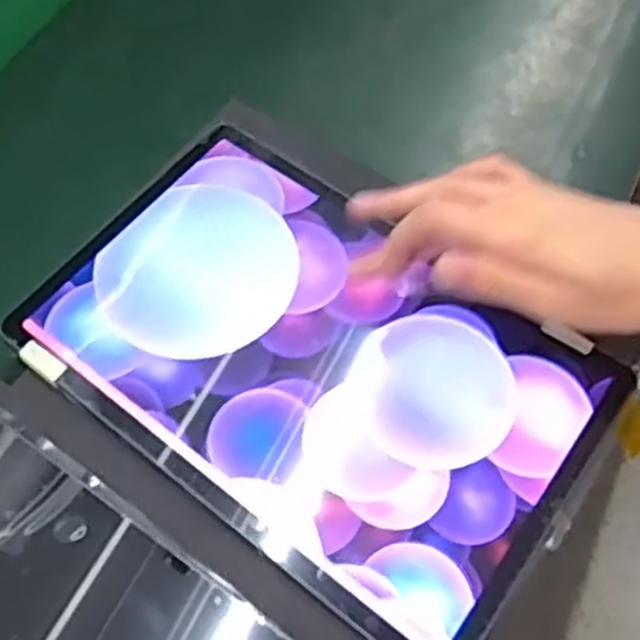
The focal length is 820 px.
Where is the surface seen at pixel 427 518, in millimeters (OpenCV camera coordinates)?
(44, 81, 349)

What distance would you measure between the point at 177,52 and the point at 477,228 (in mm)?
270

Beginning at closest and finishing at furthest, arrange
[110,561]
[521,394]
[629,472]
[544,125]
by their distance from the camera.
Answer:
1. [110,561]
2. [521,394]
3. [544,125]
4. [629,472]

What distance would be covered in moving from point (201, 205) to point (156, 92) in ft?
0.391

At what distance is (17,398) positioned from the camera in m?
0.376

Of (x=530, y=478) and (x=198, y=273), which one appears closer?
(x=530, y=478)

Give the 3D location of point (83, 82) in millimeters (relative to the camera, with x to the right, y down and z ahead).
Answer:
(-146, -147, 496)

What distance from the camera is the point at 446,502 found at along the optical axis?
0.353 m

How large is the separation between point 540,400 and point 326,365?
9.7cm

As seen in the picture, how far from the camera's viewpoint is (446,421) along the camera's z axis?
371mm

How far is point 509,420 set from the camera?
36.9 centimetres

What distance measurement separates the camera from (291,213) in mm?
421

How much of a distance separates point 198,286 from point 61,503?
11.7cm

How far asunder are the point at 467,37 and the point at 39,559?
1.309ft

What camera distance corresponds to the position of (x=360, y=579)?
0.338 metres

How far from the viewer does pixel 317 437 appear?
0.368m

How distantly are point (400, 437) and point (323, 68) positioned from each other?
266mm

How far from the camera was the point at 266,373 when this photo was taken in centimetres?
38.0

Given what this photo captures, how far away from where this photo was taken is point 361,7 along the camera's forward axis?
1.753ft

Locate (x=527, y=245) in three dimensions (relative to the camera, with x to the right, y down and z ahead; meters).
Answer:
(0.082, -0.030, 0.327)

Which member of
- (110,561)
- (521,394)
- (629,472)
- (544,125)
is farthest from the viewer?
(629,472)

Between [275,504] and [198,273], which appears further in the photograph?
[198,273]

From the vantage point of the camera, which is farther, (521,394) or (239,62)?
(239,62)
